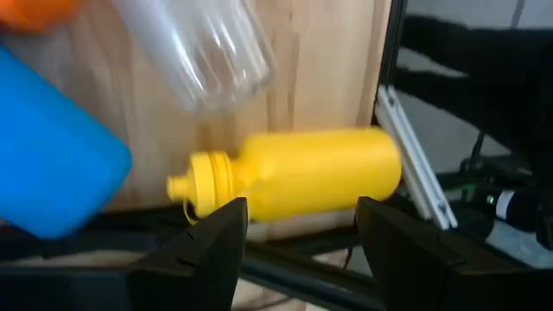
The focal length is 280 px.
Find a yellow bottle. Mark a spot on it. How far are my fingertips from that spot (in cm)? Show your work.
Where the fingertips would meet: at (304, 206), depth ≈ 11.0 cm
Yellow bottle: at (300, 173), depth ≈ 21.5 cm
Forward = object depth - fingertip depth = 21.5 - 11.0 = 10.5 cm
Right of the fingertips ≈ 0.6 cm
Down from the fingertips ≈ -0.7 cm
Distance = sqrt(forward^2 + right^2 + down^2) = sqrt(10.5^2 + 0.6^2 + (-0.7)^2) = 10.5 cm
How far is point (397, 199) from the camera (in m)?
0.278
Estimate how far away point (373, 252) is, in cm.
9.2
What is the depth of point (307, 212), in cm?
22.9
